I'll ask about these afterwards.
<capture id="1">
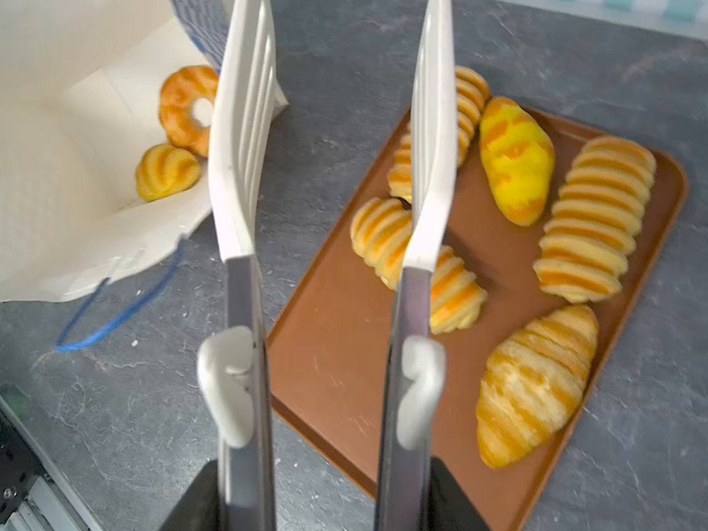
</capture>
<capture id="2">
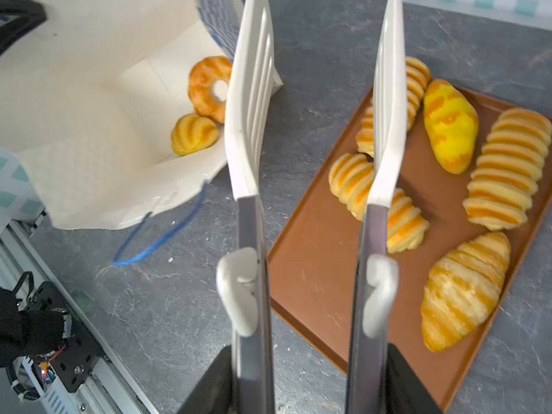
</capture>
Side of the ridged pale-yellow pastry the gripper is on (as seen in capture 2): left
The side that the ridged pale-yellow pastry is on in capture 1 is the right.
